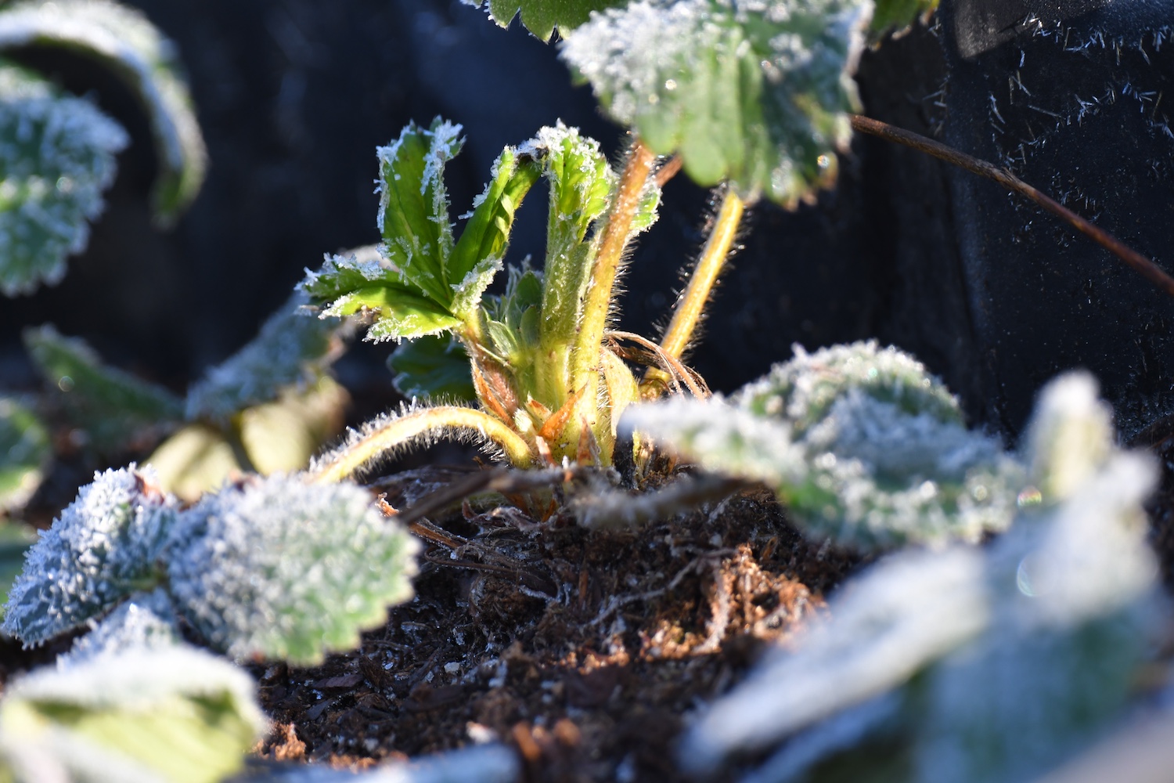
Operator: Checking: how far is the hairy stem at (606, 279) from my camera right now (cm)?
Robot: Roughly 19.2 centimeters
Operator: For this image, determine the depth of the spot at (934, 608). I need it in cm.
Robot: Roughly 12.8 centimeters
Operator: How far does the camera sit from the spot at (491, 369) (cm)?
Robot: Roughly 19.9 centimeters
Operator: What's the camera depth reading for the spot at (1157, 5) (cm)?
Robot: Roughly 19.0 centimeters
